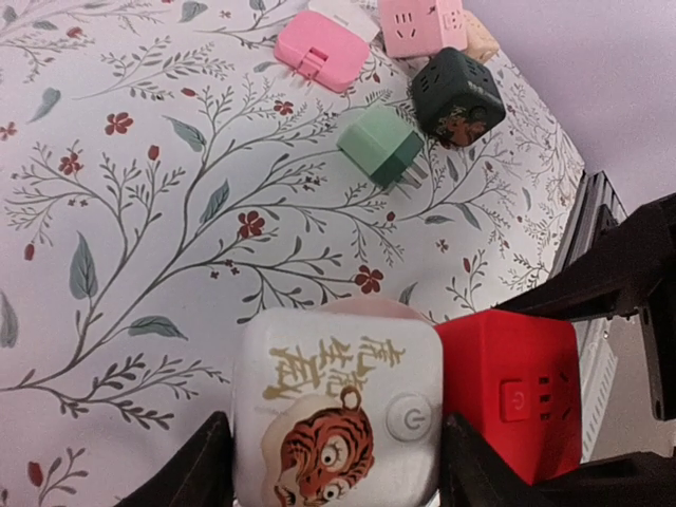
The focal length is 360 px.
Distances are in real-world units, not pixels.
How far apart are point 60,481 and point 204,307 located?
4.28 inches

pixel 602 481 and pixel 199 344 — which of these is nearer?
pixel 602 481

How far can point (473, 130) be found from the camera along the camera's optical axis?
27.1cm

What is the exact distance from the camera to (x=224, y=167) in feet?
0.617

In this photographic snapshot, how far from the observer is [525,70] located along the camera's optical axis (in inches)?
19.83

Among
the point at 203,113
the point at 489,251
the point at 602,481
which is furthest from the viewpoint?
the point at 489,251

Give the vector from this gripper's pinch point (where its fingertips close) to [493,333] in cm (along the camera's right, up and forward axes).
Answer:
(4.8, 2.7, 0.7)

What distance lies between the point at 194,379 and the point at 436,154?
0.237 metres

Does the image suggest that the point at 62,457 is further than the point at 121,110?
No

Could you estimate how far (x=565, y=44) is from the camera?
43.5 cm

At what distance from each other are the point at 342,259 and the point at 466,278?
0.326 ft

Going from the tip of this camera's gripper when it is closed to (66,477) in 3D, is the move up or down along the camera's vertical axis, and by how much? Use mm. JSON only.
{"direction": "down", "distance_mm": 45}

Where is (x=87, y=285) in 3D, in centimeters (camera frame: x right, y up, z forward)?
(-11.2, -1.7, 13.6)

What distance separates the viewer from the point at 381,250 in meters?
0.217

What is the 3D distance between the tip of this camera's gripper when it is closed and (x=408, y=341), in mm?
34

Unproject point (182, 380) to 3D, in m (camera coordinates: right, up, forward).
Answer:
(-0.068, -0.059, 0.143)

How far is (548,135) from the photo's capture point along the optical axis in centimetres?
42.3

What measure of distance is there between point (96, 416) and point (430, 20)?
34.3 cm

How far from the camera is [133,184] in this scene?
0.161 m

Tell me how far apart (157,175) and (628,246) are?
204 millimetres

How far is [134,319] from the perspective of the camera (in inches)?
5.61

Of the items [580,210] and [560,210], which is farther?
[580,210]

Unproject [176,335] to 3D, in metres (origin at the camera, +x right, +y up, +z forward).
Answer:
(-0.071, -0.039, 0.149)

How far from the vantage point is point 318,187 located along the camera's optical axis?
8.35 inches

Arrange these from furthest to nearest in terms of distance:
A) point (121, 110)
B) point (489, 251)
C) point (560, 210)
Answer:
point (560, 210), point (489, 251), point (121, 110)

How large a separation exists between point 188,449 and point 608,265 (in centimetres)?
12.9

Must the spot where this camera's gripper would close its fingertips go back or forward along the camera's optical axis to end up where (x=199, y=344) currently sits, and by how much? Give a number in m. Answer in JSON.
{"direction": "forward", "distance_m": 0.060}
